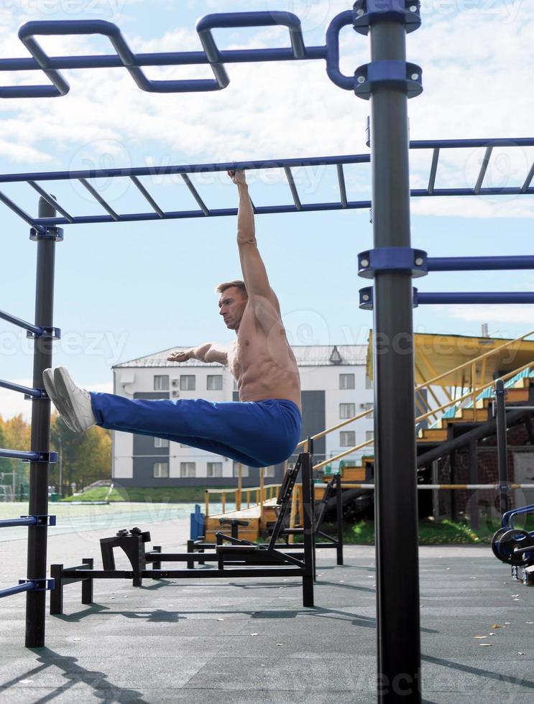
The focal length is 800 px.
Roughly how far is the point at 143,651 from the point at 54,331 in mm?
1772

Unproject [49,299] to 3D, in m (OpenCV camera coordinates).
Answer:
(-1.21, -0.29, 4.43)

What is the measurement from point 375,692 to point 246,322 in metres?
1.70

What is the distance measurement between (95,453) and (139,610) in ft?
200

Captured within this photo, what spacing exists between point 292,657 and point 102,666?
921mm

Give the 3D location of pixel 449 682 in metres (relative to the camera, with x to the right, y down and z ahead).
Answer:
(0.78, 1.41, 3.40)

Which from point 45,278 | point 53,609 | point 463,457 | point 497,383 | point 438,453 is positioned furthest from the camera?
point 463,457

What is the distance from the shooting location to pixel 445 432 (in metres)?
12.4

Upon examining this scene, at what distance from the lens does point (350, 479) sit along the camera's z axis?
484 inches

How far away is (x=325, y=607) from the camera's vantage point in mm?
5734

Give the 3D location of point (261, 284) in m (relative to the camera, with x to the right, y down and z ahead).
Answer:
(-0.03, -0.31, 3.63)

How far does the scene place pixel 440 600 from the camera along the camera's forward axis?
19.6 ft

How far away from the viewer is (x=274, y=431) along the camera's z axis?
11.4 ft

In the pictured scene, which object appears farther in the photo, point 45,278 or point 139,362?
point 139,362

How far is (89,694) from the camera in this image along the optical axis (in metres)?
3.25

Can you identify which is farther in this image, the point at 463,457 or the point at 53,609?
the point at 463,457

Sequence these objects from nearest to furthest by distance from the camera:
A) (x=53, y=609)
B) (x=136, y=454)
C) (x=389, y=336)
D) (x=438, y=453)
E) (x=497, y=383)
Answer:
(x=389, y=336), (x=53, y=609), (x=497, y=383), (x=438, y=453), (x=136, y=454)

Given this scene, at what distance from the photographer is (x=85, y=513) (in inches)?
1176

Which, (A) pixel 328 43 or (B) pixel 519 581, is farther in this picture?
(B) pixel 519 581

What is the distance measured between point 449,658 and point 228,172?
2.55m

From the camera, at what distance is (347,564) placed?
902cm

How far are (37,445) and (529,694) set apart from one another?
269 centimetres

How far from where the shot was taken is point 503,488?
8.58 m
